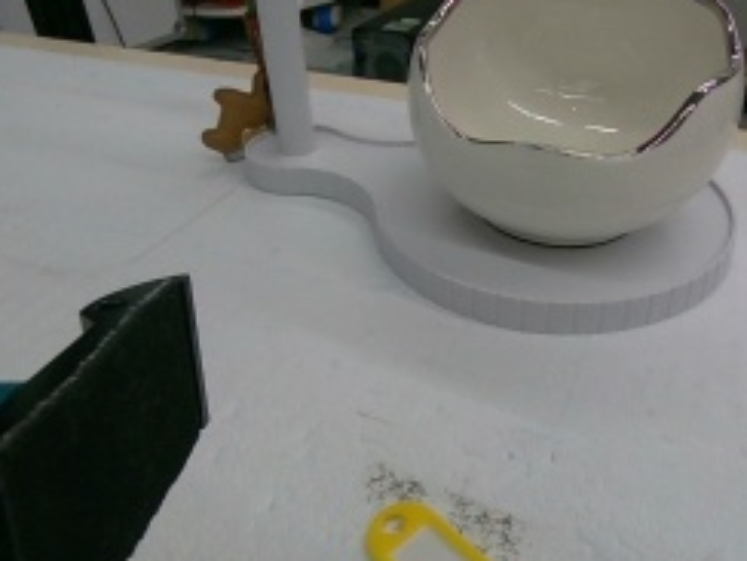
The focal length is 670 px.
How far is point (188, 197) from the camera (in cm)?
35.3
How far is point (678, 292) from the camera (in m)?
0.264
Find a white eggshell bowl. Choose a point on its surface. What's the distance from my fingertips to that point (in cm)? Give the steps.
Where the fingertips would meet: at (486, 314), depth ~ 11.2 cm
White eggshell bowl: at (577, 81), depth ~ 32.4 cm
Ahead = object depth - fingertip depth = 32.4 - 11.2 = 21.2 cm
Right of the fingertips ~ 6.1 cm
Down from the fingertips ~ -10.1 cm
Total distance = sqrt(ahead**2 + right**2 + down**2) = sqrt(21.2**2 + 6.1**2 + (-10.1)**2) = 24.3 cm
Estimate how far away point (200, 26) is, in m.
2.759
